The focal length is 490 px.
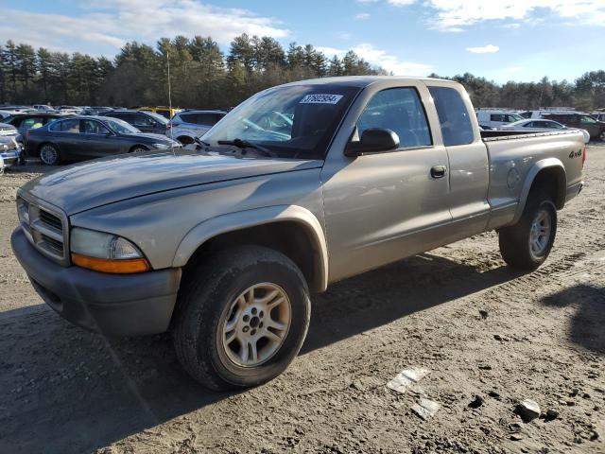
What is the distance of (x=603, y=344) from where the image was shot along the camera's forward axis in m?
3.65

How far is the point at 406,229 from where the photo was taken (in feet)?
12.2

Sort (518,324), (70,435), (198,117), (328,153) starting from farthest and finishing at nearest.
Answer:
(198,117), (518,324), (328,153), (70,435)

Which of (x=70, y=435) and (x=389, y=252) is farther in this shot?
(x=389, y=252)

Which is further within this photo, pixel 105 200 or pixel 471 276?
pixel 471 276

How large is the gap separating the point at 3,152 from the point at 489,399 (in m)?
13.4

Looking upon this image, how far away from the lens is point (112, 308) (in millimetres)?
2449

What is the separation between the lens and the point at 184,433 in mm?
2578

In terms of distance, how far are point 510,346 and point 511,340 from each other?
0.34 ft

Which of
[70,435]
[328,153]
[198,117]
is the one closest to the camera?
[70,435]

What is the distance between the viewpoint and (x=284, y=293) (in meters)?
2.98

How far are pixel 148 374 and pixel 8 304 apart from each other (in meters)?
1.86

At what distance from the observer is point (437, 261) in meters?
5.59

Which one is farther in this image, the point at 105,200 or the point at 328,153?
the point at 328,153

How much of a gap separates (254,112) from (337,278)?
1605 millimetres

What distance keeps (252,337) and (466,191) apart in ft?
7.68

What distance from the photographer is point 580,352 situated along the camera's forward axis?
352 centimetres

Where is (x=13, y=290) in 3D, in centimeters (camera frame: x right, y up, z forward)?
(-265, -58, 448)

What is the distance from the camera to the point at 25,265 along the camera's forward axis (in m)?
2.91

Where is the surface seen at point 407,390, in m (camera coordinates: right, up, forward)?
(0.64, -1.00, 2.98)

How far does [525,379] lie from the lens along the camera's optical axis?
3.12 m

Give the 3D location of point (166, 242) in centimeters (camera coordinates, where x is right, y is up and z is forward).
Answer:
(-69, -8, 249)

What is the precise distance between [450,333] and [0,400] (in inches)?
120
